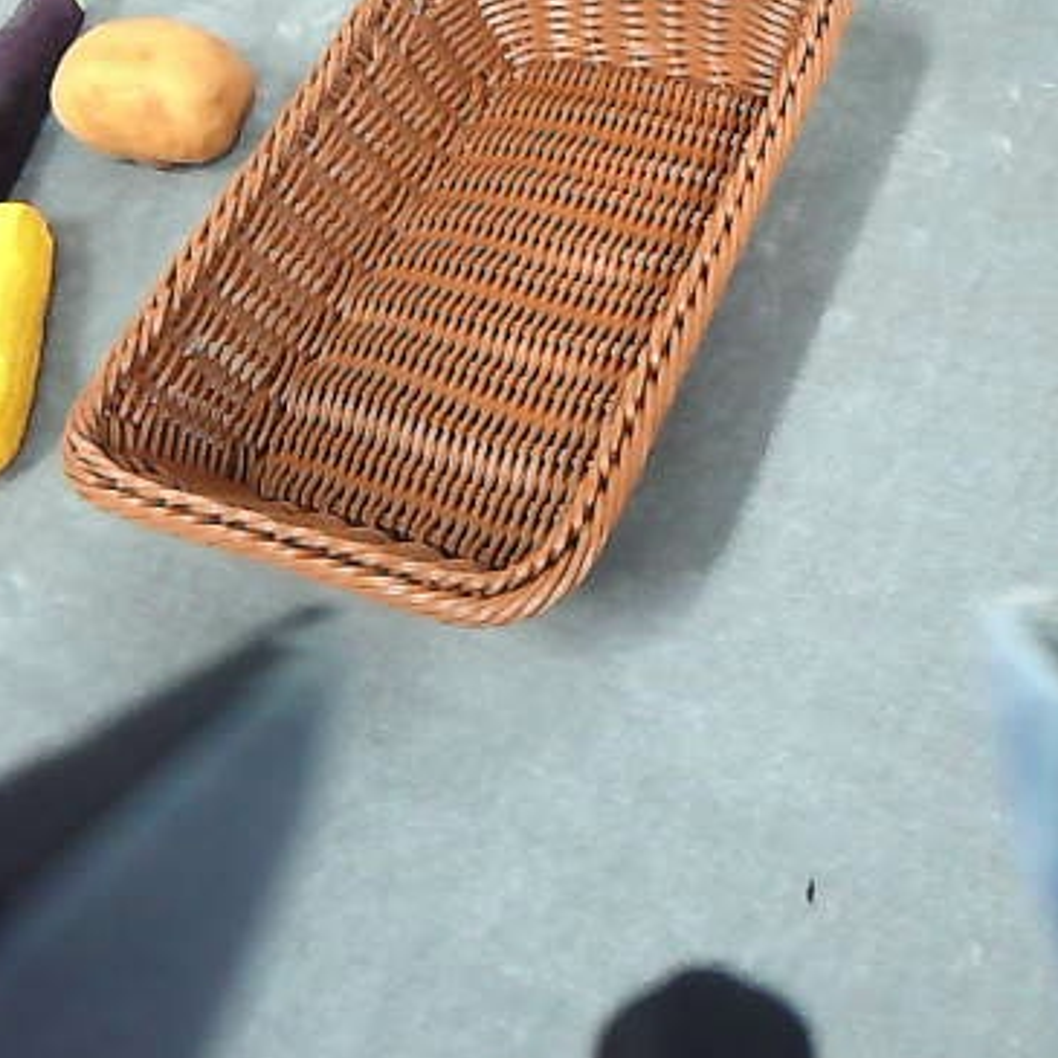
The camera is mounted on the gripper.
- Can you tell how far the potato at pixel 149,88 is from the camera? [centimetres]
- 53.8 centimetres, roughly.
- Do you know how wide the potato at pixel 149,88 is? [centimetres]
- Something like 8.0 centimetres.
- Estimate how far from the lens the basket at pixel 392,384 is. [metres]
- Depth: 0.482 metres.
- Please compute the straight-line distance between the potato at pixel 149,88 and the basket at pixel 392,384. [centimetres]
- Around 17.4 centimetres.
